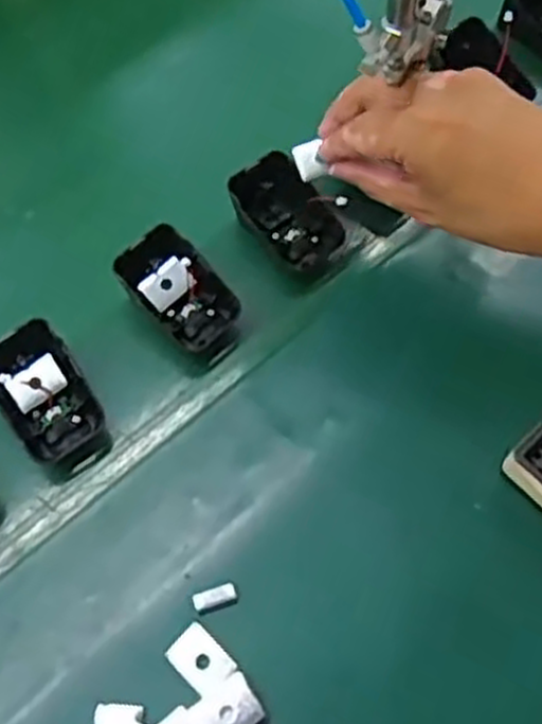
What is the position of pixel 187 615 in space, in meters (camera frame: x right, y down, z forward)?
(-0.040, 0.113, 0.413)

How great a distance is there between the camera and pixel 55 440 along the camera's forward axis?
17.65 inches

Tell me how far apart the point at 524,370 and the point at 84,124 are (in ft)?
1.197

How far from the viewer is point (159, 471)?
45.0cm

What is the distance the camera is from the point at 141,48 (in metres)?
0.619

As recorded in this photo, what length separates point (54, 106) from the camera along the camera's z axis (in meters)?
0.623

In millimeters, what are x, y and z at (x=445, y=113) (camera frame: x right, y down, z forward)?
(80, -114, 381)

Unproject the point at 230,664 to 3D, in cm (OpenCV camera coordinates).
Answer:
(-1.9, 13.0, 40.3)

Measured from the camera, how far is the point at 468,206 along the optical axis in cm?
40.0

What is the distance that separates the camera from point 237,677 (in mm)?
400

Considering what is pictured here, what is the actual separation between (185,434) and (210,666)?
0.111m

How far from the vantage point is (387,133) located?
1.291ft

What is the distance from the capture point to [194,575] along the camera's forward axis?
42.4 centimetres

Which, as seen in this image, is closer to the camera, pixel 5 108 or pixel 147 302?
pixel 147 302

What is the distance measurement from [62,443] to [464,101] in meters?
0.265

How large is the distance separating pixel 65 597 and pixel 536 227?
0.284m

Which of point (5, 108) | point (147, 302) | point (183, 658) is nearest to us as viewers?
point (183, 658)

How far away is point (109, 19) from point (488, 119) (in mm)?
359

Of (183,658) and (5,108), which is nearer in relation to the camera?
(183,658)

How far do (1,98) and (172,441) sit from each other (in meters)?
0.320

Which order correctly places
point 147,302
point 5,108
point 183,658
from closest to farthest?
point 183,658
point 147,302
point 5,108

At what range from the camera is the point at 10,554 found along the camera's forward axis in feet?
1.445
